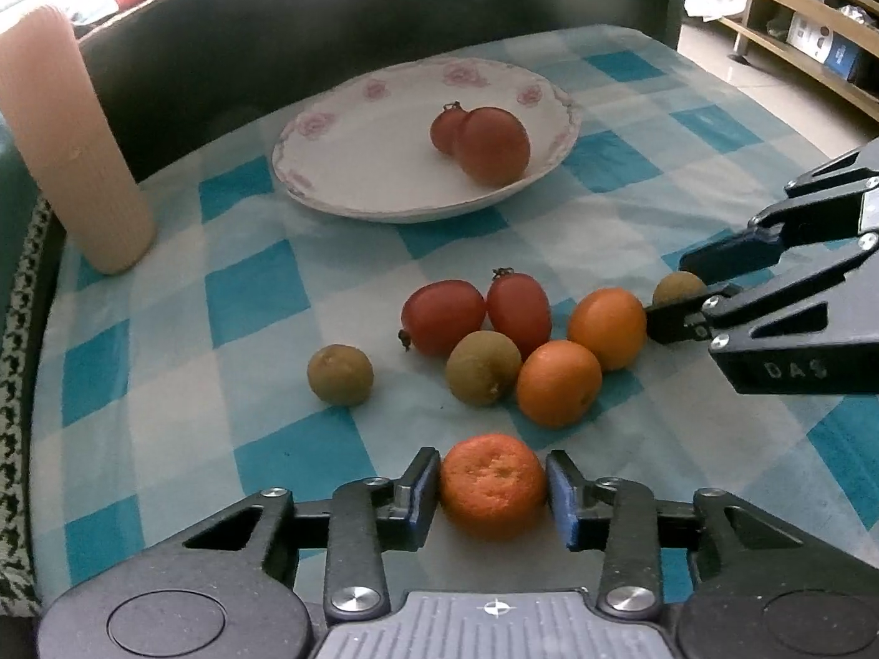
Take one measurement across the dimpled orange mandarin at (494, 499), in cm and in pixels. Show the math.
Real span ≈ 3.3 cm
Endpoints: (494, 433), (494, 540)
Span in the image = 540 - 433 = 107 px
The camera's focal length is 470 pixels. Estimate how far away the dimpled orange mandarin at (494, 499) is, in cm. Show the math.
Depth = focal length × real span / span in the image = 470 × 3.3 / 107 = 14.5 cm
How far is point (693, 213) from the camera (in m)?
0.244
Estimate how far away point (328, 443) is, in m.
0.176
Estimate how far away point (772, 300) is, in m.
0.125
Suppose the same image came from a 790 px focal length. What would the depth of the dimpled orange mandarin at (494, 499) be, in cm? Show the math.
Depth = focal length × real span / span in the image = 790 × 3.3 / 107 = 24.4 cm
